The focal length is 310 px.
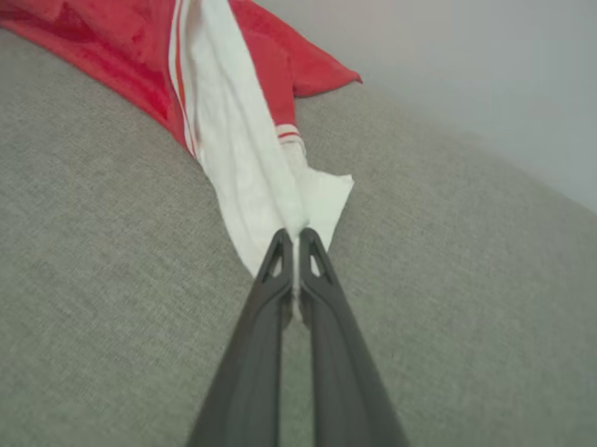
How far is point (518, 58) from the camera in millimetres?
326

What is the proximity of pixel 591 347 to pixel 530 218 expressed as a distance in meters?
0.093

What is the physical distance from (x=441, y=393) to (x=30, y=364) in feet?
0.608

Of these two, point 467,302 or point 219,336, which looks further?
point 467,302

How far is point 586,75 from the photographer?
30.8cm

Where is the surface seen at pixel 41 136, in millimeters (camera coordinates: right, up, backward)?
(-148, 50, -168)

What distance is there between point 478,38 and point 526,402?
35.2 cm

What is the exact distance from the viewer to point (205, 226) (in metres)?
0.162

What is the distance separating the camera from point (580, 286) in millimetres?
209

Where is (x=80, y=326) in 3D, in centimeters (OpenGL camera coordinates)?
(-9.5, -4.5, -12.9)

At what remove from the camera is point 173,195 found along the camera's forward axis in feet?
0.548

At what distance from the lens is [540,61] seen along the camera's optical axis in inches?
12.55

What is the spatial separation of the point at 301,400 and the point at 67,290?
0.117 meters

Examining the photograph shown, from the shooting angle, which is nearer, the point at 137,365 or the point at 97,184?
the point at 137,365

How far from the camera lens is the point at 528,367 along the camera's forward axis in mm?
169

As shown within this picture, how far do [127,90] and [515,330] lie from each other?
28.2 centimetres

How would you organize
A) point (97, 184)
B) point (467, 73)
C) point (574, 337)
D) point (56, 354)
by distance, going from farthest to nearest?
point (467, 73)
point (574, 337)
point (97, 184)
point (56, 354)

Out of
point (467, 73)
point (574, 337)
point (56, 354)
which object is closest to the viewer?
point (56, 354)

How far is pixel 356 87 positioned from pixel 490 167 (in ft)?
0.435

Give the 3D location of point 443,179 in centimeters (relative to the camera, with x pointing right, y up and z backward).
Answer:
(10.7, 3.3, -22.9)

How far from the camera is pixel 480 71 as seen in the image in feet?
1.155

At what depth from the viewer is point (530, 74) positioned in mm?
331
